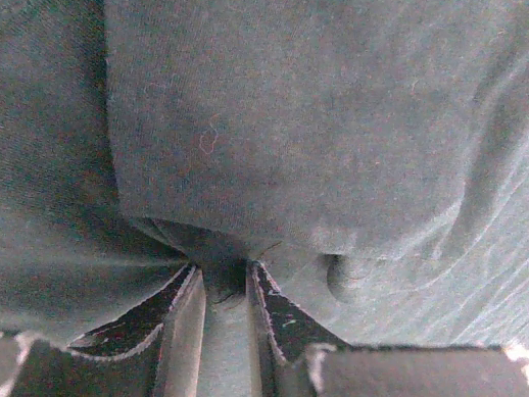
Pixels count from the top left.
What is the projected distance from the fingertips to the black cloth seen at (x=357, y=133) along the approach direction?

roughly 2 centimetres

How far to the left or right of where the gripper is pointing is the black cloth?

right 4 centimetres

